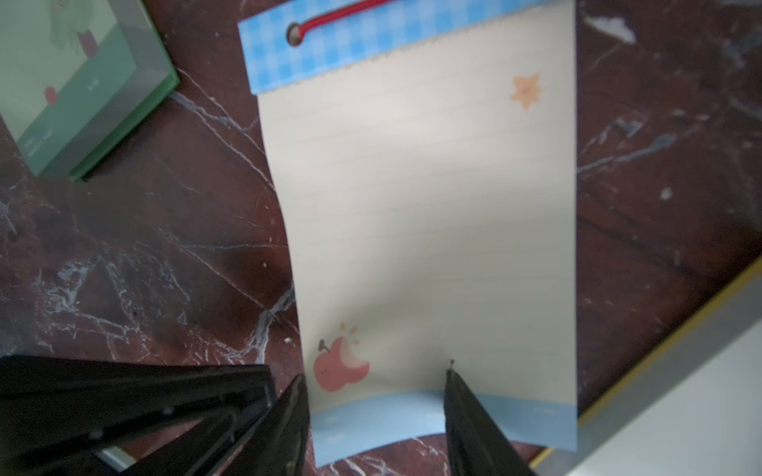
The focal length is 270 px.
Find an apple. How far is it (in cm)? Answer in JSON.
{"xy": [339, 369], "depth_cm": 10.1}
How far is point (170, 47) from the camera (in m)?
0.113
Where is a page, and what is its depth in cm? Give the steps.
Pixel: (422, 149)
Endpoints: (415, 44), (441, 432)
Apparent span = sqrt((441 - 415)**2 + (432 - 44)**2) = 389 px
Actual span ~ 12.2 cm
Distance = focal length * actual span / apparent span = 270 * 12.2 / 389 = 8.5 cm
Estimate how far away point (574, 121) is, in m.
0.081
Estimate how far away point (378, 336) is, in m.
0.097
